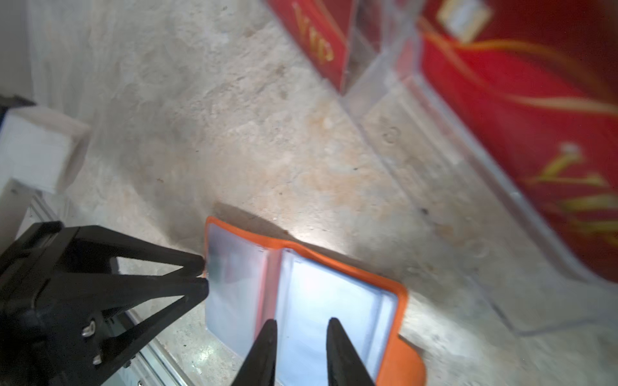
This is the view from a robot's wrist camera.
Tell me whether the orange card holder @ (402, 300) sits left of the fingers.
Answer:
No
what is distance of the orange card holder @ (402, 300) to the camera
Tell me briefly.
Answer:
Around 118 millimeters.
